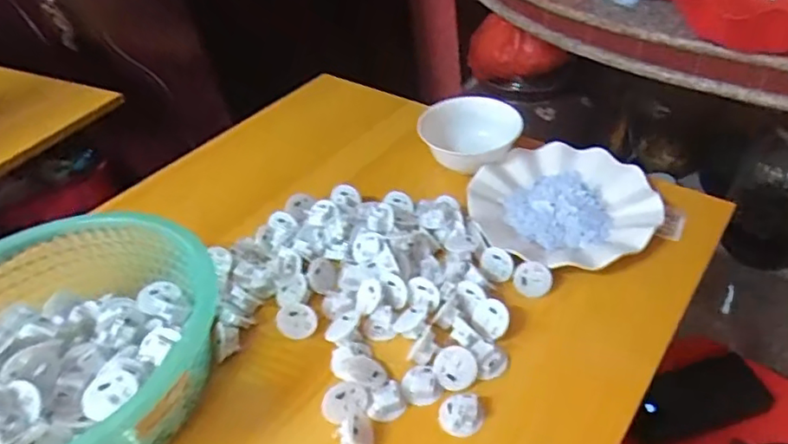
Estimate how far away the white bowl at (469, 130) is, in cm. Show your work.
Edge pixels: (416, 128), (523, 128)
Actual size ~ 12.4 cm
Size in pixels = 523 - 416 = 107 px
Focal length ~ 580 px
Depth = focal length * actual size / size in pixels = 580 * 12.4 / 107 = 67.2 cm
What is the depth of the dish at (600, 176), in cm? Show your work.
Edge pixels: (466, 199), (664, 212)
Actual size ~ 20.3 cm
Size in pixels = sqrt((664 - 466)**2 + (212 - 199)**2) = 198 px
Depth = focal length * actual size / size in pixels = 580 * 20.3 / 198 = 59.5 cm
